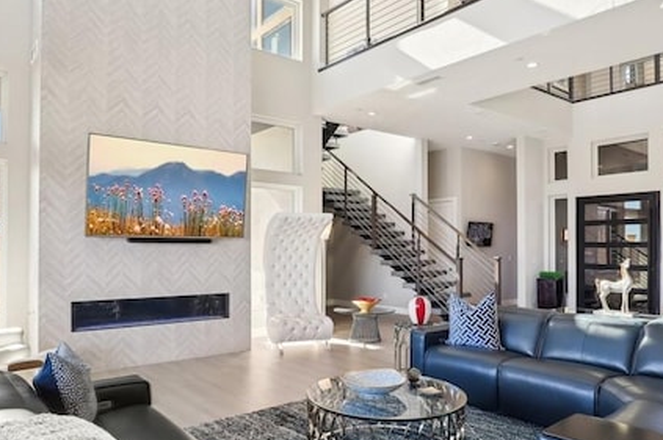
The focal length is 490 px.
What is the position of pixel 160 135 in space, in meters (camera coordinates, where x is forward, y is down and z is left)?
(5.68, -0.96, 1.96)

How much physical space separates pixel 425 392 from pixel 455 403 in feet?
0.81

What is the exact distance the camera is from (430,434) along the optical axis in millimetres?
3247

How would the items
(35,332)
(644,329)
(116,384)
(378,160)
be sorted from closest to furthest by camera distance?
(116,384) < (644,329) < (35,332) < (378,160)

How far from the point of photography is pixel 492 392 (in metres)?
3.66

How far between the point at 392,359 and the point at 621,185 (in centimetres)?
567

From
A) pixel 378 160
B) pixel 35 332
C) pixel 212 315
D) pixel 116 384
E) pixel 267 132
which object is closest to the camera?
pixel 116 384

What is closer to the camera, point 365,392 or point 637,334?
point 365,392

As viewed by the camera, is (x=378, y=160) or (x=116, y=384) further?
(x=378, y=160)

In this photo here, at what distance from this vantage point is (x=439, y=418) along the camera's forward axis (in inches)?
99.7

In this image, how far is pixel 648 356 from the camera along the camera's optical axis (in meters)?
3.34

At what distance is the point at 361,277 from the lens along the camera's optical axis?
412 inches

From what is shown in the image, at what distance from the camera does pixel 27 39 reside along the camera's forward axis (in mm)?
5521

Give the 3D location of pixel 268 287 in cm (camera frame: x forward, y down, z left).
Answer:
(636, 89, 82)

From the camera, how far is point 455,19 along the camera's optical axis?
550 centimetres

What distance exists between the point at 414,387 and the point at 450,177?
25.4 ft

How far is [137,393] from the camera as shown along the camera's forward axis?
2.68m

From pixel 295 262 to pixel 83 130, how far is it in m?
2.97

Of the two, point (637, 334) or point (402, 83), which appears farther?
point (402, 83)

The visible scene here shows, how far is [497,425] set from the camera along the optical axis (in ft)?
11.4

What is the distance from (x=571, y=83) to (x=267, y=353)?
24.1ft

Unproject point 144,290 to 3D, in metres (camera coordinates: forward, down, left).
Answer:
(5.53, 0.81, 2.12)

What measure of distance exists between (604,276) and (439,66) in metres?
5.35
